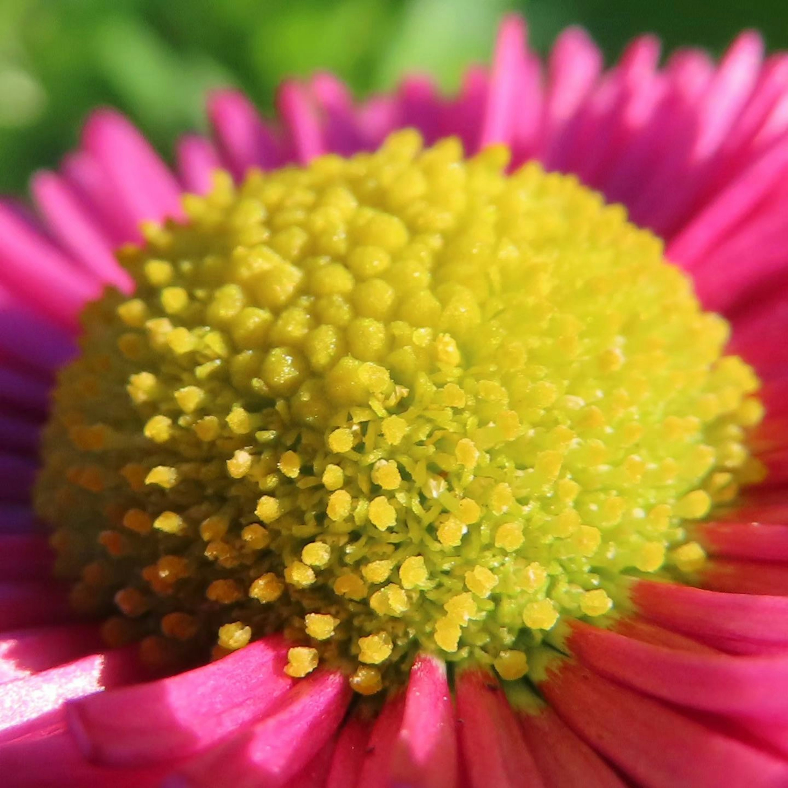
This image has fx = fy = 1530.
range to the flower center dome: 3 centimetres.
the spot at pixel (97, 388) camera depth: 3 centimetres.
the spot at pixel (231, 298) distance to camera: 3 centimetres.
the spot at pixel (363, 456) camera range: 3 centimetres.
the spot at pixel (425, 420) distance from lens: 3 centimetres.
